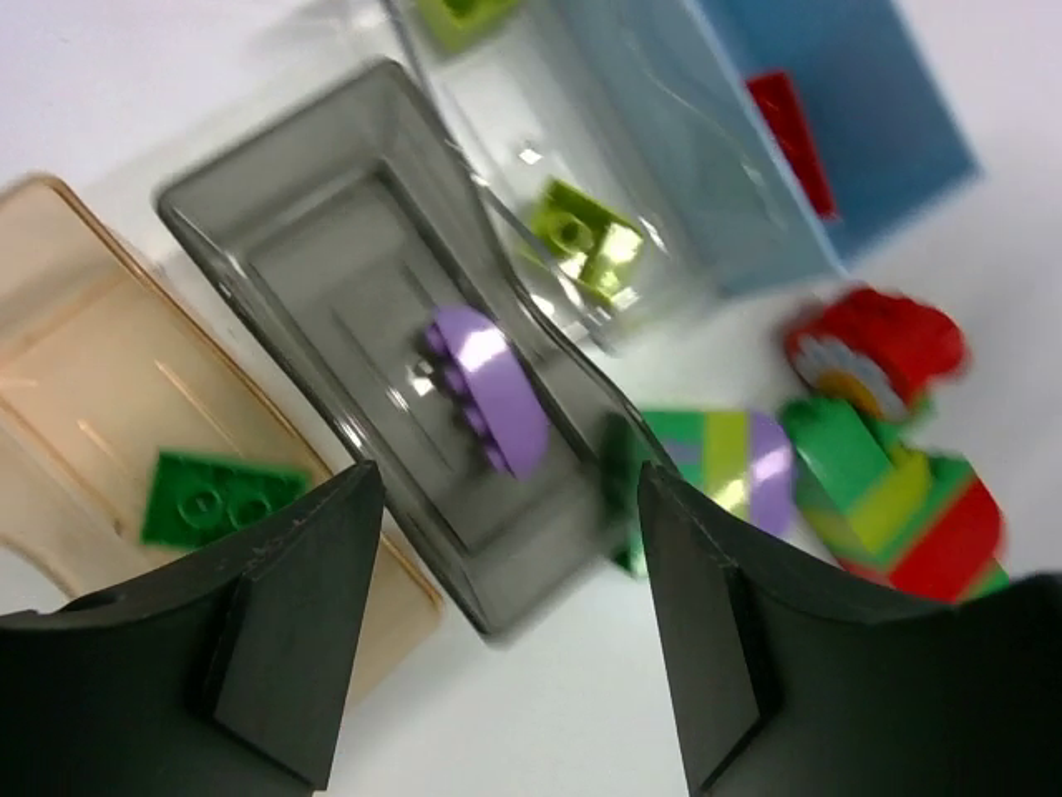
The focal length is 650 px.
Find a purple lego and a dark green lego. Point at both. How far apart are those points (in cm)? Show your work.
Purple lego: at (485, 377), depth ~ 20.4 cm
Dark green lego: at (204, 498), depth ~ 21.2 cm
Difference in the image plane ~ 10.1 cm
Depth difference = 21.2 - 20.4 = 0.8 cm
Straight-line distance = sqrt(difference in the image plane**2 + depth difference**2) = sqrt(10.1**2 + 0.8**2) = 10.1 cm
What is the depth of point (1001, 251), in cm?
32.3
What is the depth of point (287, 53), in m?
0.240
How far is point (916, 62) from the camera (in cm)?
22.7
